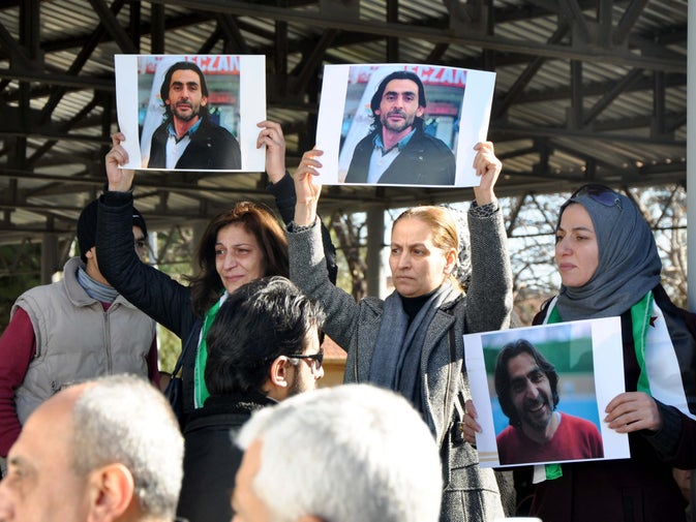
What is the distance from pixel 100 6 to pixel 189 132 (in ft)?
22.5

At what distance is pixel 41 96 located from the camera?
601 inches

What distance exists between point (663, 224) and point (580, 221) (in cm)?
1616

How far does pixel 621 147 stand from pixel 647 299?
501 inches

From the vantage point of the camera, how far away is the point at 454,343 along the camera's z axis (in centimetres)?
333

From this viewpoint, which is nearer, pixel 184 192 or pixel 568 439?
pixel 568 439

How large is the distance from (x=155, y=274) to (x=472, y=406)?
1.21 m

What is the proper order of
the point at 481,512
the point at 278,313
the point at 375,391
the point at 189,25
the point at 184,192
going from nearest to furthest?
the point at 375,391, the point at 278,313, the point at 481,512, the point at 189,25, the point at 184,192

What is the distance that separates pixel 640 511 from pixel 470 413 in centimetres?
51

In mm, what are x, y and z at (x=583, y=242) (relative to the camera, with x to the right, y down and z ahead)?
(622, -49, 3214)

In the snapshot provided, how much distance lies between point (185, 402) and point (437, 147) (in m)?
1.07

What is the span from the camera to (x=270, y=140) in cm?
378

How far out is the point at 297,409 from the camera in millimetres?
1696

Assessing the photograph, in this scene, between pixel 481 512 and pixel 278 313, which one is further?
pixel 481 512

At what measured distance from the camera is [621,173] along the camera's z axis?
52.1ft

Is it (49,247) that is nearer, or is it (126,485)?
(126,485)

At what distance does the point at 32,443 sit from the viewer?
1932 mm

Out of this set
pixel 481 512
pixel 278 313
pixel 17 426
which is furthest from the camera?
pixel 17 426

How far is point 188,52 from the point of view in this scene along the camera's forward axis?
1315cm

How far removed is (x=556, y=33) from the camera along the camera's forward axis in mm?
10279

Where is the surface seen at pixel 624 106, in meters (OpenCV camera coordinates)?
(3.12, -1.74, 13.76)

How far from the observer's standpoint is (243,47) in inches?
435

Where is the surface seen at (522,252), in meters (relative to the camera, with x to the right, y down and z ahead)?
(2.95, -0.14, 20.51)
